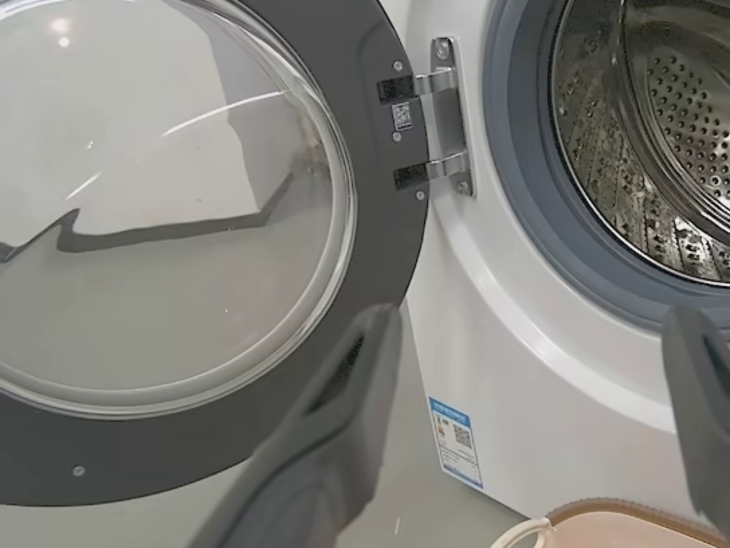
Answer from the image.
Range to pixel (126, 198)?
around 0.484 m
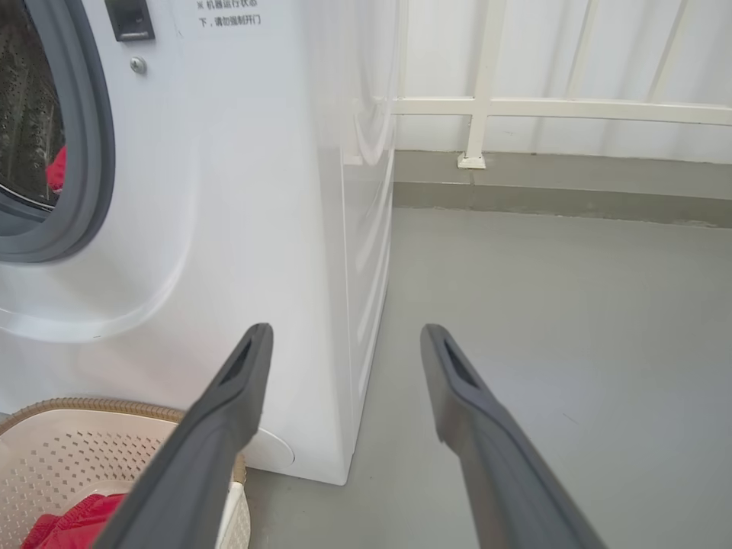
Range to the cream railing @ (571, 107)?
around 1.013 m
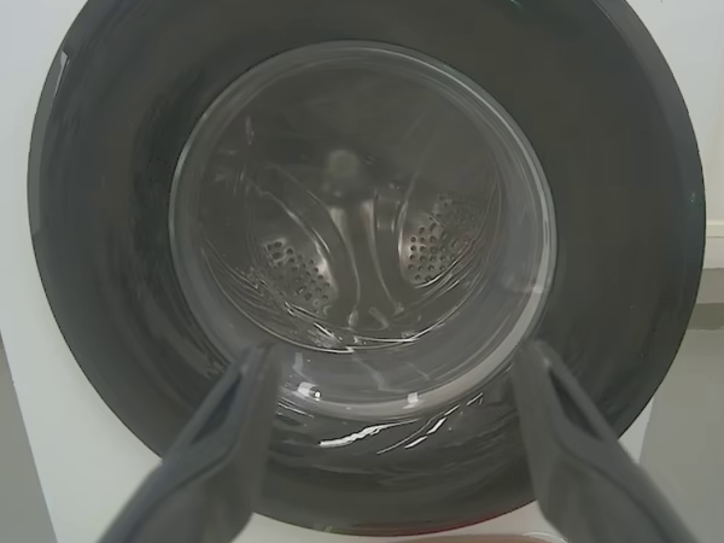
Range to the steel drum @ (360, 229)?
around 0.540 m
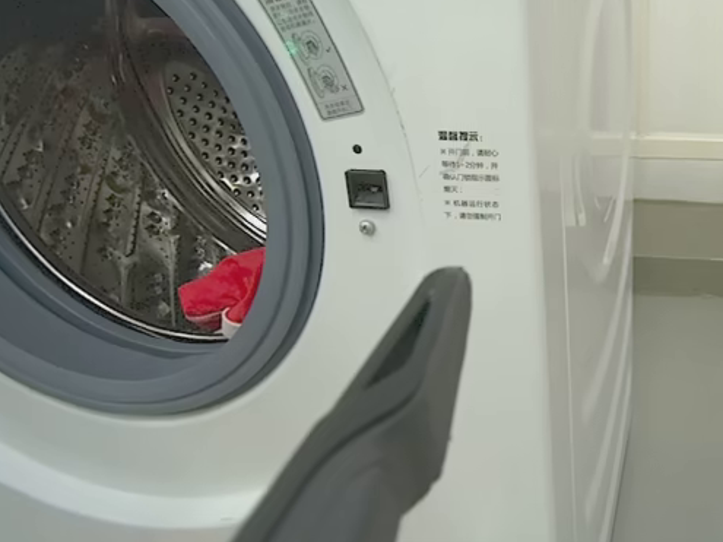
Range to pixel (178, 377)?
around 0.528 m
